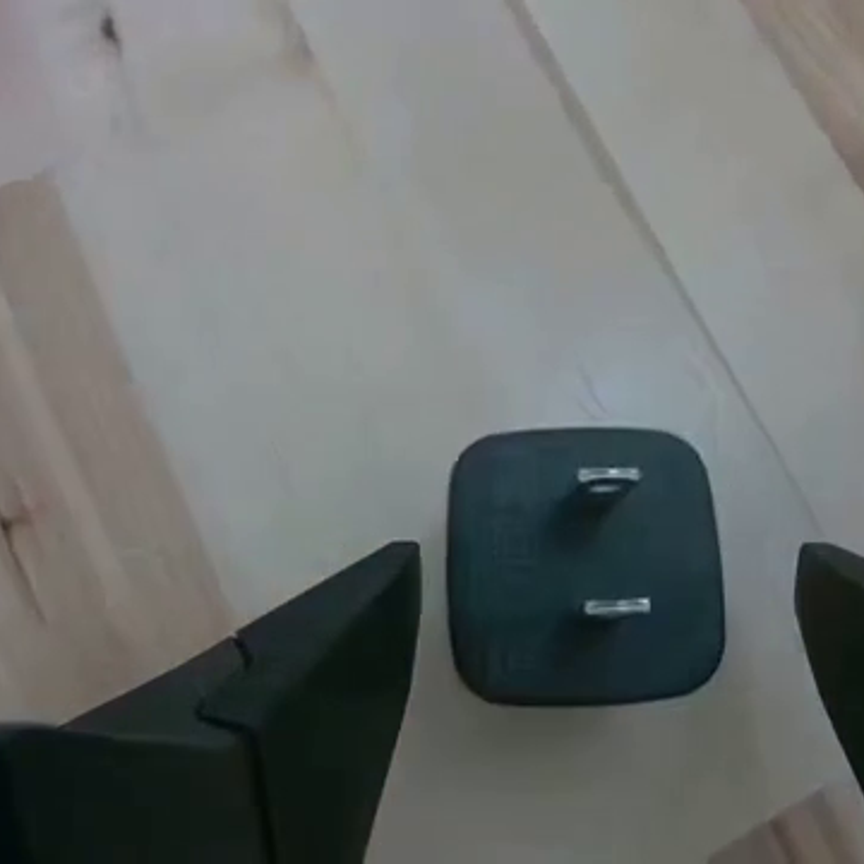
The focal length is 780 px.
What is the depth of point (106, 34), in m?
0.146
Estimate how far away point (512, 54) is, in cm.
15.4
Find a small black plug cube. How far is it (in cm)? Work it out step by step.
Position in the image: (586, 565)
Edges: (586, 428), (586, 704)
Size in pixels = 704 - 428 = 276 px
Real size ≈ 3.2 cm
Depth = focal length * real size / size in pixels = 780 * 3.2 / 276 = 9.0 cm
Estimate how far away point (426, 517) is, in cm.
12.9
